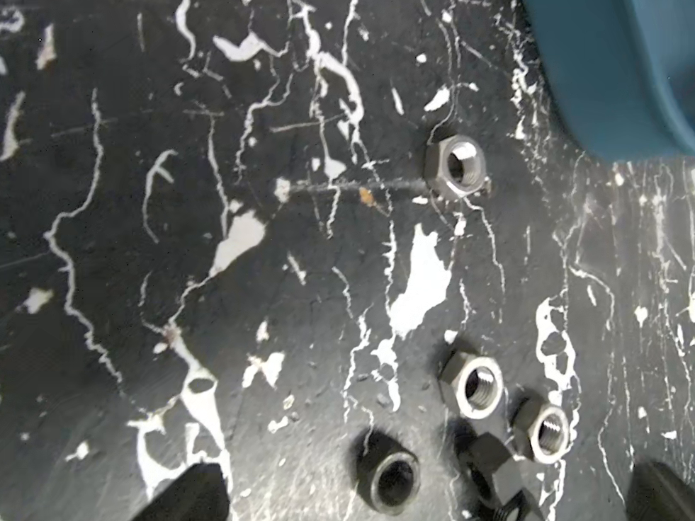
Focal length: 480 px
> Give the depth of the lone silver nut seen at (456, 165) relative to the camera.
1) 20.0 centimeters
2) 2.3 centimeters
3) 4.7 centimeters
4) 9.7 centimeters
1
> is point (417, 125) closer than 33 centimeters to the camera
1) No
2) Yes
2
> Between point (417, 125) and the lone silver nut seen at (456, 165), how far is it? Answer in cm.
2.4 centimeters.
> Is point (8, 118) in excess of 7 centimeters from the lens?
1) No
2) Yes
2
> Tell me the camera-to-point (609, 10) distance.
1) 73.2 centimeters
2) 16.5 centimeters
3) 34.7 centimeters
2
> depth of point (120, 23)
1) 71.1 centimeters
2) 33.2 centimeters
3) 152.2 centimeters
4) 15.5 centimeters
4
